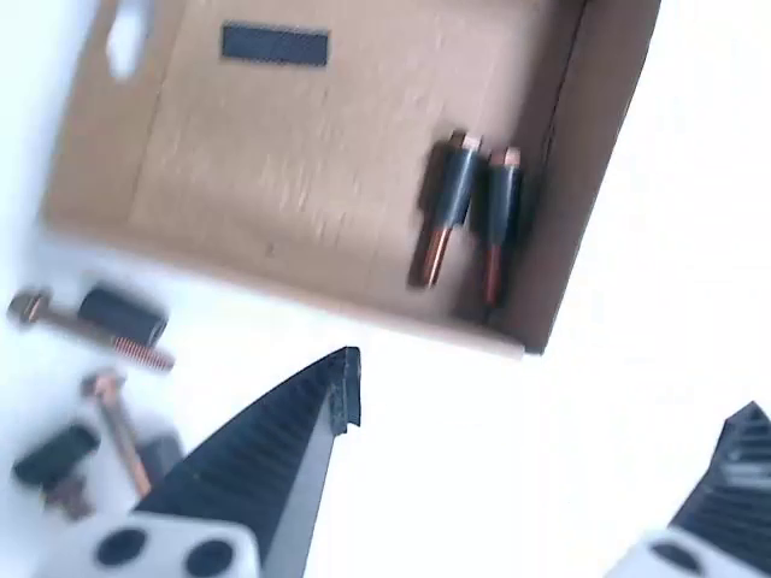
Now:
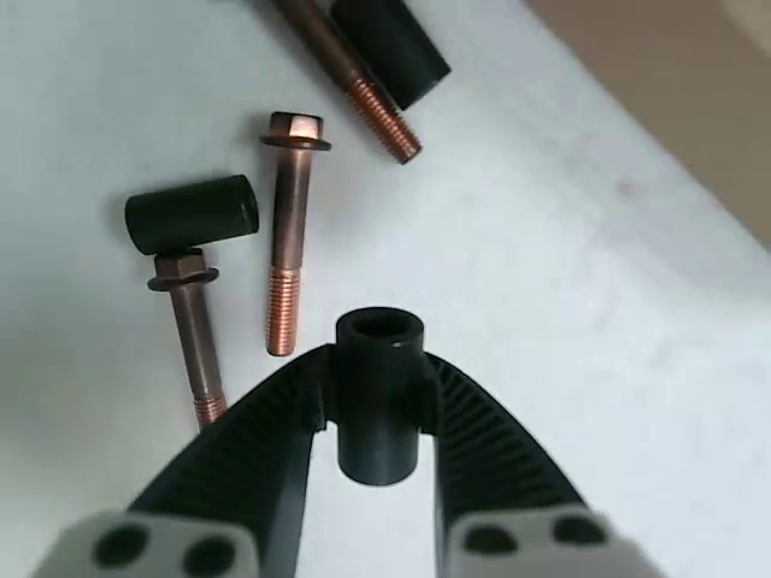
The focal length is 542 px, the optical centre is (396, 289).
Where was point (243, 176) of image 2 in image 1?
[78, 424]
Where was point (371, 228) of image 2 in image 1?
[172, 413]
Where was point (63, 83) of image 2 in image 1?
out of view
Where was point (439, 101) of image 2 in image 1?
[178, 324]
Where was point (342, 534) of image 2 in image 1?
out of view
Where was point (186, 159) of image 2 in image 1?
[44, 421]
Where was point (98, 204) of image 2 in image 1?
[6, 468]
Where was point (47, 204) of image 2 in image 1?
out of view
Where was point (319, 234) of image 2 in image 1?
[142, 430]
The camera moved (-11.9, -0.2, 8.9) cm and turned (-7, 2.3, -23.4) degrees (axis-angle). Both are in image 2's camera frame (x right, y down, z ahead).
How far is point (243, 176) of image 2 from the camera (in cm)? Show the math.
Match in image 1: (78, 424)
Lens distortion: small
Without the rotation = (78, 424) rotated by (7, -2.3, 23.4) degrees = (36, 217)
Disparity in x = 36 - 243 = -207 px
Pixels from centre = 36 - 396 = -360 px
Depth = (focal length · move right - pixels from centre · move ahead) / disparity = (542 · (-11.9) - (-360) · 8.9) / (-207) = (-6449.8 - (-3204)) / (-207) = -3245.8 / (-207) = 15.7 cm
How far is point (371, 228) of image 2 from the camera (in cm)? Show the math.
Match in image 1: (172, 413)
Lens distortion: small
Without the rotation = (172, 413) rotated by (7, -2.3, 23.4) degrees = (131, 245)
Disparity in x = 131 - 371 = -240 px
Pixels from centre = 131 - 396 = -265 px
Depth = (focal length · move right - pixels from centre · move ahead) / disparity = (542 · (-11.9) - (-265) · 8.9) / (-240) = (-6449.8 - (-2358.5)) / (-240) = -4091.3 / (-240) = 17.0 cm
